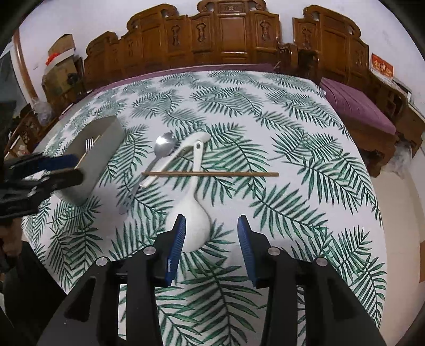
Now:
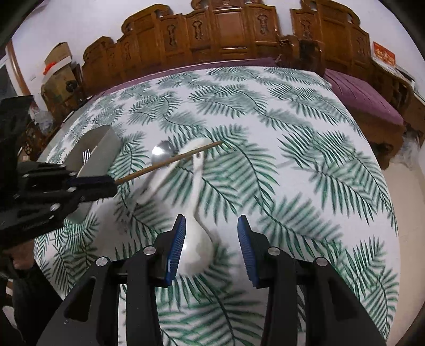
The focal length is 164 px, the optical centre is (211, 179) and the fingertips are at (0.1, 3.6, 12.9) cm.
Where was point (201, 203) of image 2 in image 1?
[200, 188]
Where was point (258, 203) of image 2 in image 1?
[251, 189]
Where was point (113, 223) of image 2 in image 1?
[115, 205]
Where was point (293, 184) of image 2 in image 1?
[283, 176]
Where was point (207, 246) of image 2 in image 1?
[205, 223]
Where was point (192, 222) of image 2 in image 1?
[191, 202]
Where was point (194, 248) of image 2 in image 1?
[192, 228]
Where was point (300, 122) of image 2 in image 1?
[291, 124]
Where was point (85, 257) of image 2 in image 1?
[84, 237]
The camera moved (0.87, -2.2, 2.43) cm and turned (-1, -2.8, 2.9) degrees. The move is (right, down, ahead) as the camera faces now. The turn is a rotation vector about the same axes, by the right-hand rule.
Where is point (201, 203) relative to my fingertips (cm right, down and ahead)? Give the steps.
In image 1: (200, 188)
Lens distortion: small
With the camera's turn undone = (200, 188) rotated by (1, 2.8, -2.9) degrees = (208, 185)
Shift in y = 185 - 203 = -18 px
Pixels from centre = 185 - 179 = 6 px
Depth = (focal length * move down - pixels from centre * move ahead) / shift = (164 * (-2.2) - 6 * 2.43) / (-18) = (-360.8 - 14.58) / (-18) = -375.38 / (-18) = 20.9 cm
Right of the camera = (x - centre x) * depth / focal length = (201 - 211) * 20.9 / 164 = -1.3 cm
Down from the camera = (y - centre y) * depth / focal length = (203 - 179) * 20.9 / 164 = 3.1 cm
From the fingertips = (right, down, depth) - fingertips = (-1.3, 3.1, 20.9) - (0.1, 3.6, 12.9) = (-1.4, -0.5, 8.0) cm
Between the fingers? no
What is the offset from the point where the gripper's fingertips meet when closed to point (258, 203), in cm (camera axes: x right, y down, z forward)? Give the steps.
In image 1: (251, 189)
Lens distortion: small
With the camera's turn undone = (251, 189) rotated by (1, 2.8, -2.9) degrees = (260, 184)
Shift in y = 184 - 203 = -19 px
Pixels from centre = 184 - 179 = 5 px
Depth = (focal length * move down - pixels from centre * move ahead) / shift = (164 * (-2.2) - 5 * 2.43) / (-19) = (-360.8 - 12.15) / (-19) = -372.95 / (-19) = 19.6 cm
Right of the camera ≈ 5.8 cm
Down from the camera ≈ 3.0 cm
From the fingertips = (right, down, depth) - fingertips = (5.8, 3.0, 19.6) - (0.1, 3.6, 12.9) = (5.7, -0.6, 6.7) cm
Between the fingers? no
